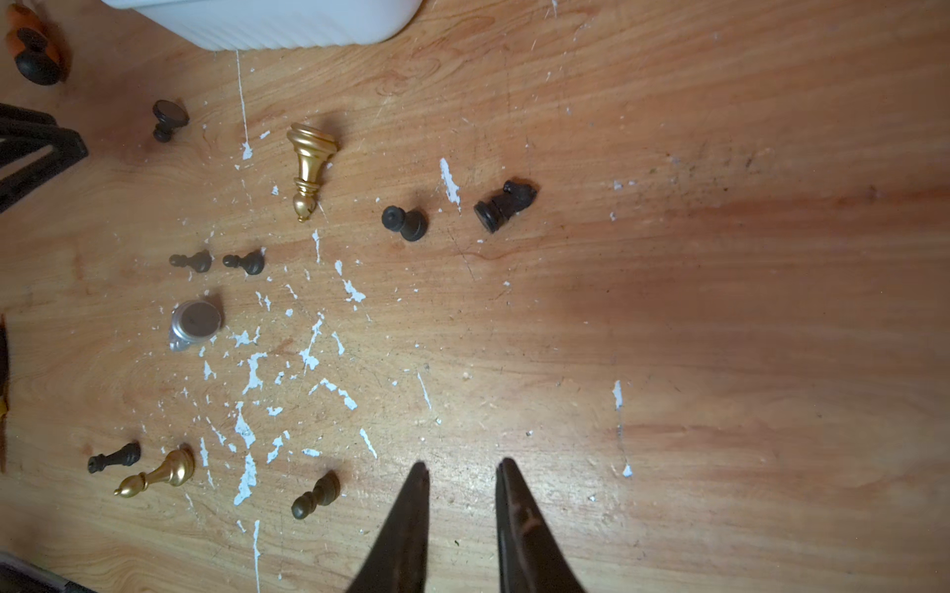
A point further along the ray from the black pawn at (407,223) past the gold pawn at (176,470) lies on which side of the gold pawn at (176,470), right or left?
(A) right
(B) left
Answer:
B
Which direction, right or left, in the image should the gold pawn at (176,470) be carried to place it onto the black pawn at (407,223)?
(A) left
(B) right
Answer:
B
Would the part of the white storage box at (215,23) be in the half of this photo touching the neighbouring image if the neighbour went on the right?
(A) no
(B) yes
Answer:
A
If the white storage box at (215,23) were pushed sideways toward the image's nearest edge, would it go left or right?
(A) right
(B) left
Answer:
B
